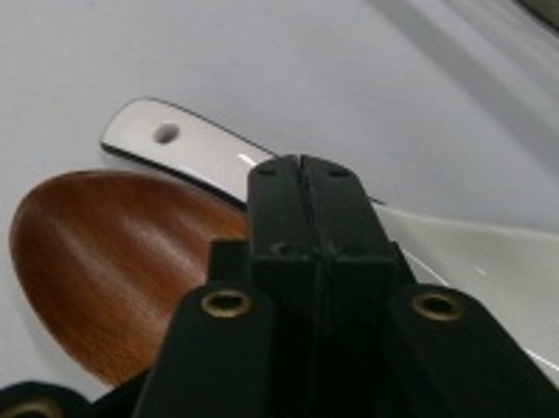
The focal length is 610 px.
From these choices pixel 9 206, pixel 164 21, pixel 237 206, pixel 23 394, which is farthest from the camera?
pixel 164 21

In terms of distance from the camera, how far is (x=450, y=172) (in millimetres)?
143

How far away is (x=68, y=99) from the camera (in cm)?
15.6

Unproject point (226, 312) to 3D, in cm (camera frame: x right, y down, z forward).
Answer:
(-0.6, 1.1, 6.7)

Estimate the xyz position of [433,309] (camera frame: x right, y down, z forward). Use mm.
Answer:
(17, 11, 70)

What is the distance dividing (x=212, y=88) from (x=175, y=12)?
0.03 metres

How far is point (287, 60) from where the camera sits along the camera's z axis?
6.21 inches

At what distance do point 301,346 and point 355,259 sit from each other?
12mm

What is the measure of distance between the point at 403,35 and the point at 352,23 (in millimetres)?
14

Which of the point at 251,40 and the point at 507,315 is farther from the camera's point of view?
the point at 251,40

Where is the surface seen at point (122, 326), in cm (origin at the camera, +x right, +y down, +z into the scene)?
(-2.6, 2.0, 10.2)

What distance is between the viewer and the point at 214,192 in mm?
114

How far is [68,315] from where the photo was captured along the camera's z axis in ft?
0.34

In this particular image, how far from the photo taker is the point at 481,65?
155mm

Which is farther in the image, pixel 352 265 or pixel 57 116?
pixel 57 116

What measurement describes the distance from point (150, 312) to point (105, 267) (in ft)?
0.04

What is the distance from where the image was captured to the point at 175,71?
0.16m

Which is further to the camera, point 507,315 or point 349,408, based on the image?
point 507,315

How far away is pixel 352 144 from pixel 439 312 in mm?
82

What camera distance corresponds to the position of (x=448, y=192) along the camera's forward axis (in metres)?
0.14

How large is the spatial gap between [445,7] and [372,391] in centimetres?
12.0

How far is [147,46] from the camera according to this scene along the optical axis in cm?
16.2

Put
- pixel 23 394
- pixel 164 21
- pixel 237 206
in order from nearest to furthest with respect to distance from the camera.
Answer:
pixel 23 394
pixel 237 206
pixel 164 21
